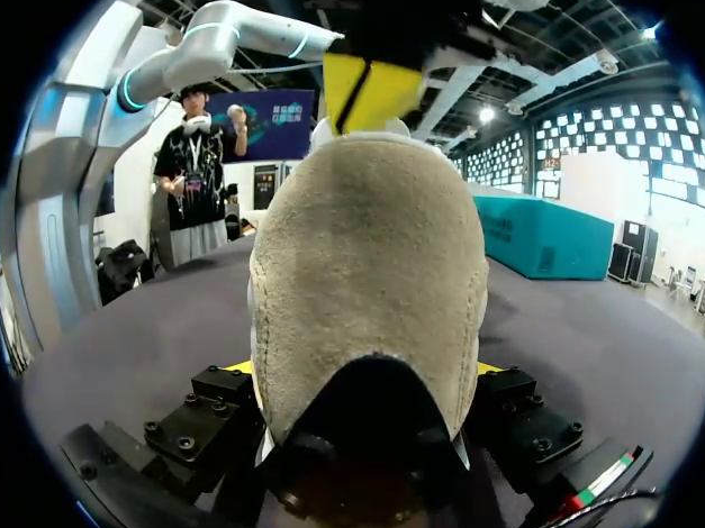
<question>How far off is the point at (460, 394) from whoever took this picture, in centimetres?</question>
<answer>Approx. 5.9 centimetres.</answer>
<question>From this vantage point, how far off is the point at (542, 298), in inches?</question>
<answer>Approx. 9.9 inches.</answer>
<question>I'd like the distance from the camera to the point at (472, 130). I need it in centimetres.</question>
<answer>Approx. 517.7 centimetres.</answer>
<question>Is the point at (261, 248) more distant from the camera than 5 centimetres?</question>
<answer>Yes.</answer>
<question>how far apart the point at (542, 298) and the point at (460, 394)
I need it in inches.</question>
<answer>Approx. 11.9 inches.</answer>
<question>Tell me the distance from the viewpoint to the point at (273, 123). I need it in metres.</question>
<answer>Approx. 1.601 metres.</answer>
